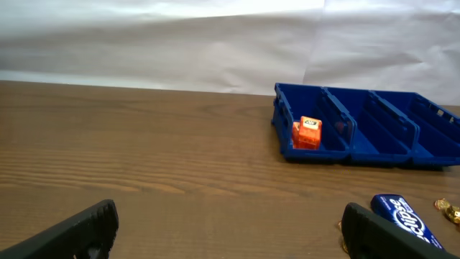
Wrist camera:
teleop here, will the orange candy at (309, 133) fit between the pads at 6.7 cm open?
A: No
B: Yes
B: Yes
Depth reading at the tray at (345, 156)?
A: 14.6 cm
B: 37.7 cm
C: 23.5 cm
B: 37.7 cm
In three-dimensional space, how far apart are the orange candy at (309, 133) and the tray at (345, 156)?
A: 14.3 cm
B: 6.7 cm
B: 6.7 cm
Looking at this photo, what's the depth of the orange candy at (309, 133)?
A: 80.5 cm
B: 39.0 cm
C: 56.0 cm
B: 39.0 cm
